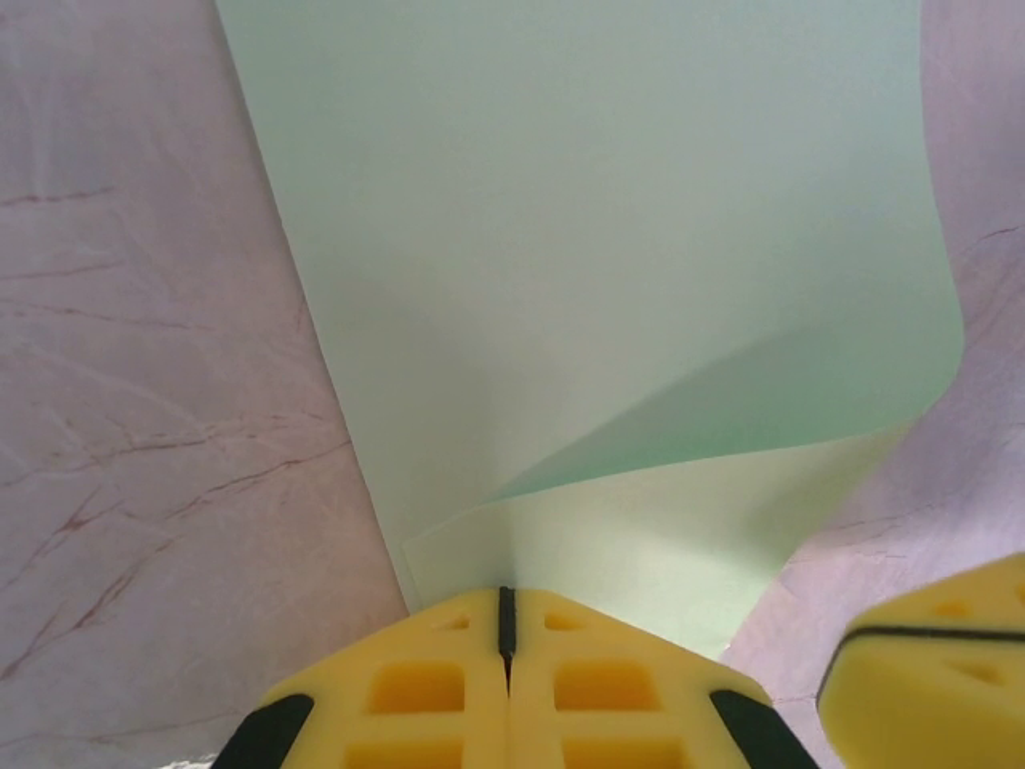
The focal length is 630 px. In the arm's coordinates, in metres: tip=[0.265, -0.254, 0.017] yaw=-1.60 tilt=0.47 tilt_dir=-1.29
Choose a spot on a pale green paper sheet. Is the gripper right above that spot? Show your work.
Pale green paper sheet: at (620, 257)
Spot straight below the gripper: (503, 617)
Offset right in the image ≈ 0.016 m
Offset up in the image ≈ 0.053 m
Image right, in the arm's axes = (cos(yaw), sin(yaw)) = (cos(-1.60), sin(-1.60)) = (-0.029, -1.000)
Image up, in the arm's axes = (-sin(yaw), cos(yaw)) = (1.000, -0.029)
Move = offset right × image right + offset up × image up = 0.016 × (-0.029, -1.000) + 0.053 × (1.000, -0.029) = (0.053, -0.018) m
Goal = tip + move = (0.265, -0.254) + (0.053, -0.018) = (0.318, -0.272) m
Distance to move = √(0.053² + (-0.018)²) = 0.056 m
Lined up (within 0.02 m)? 0.056 ≥ 0.02, so no
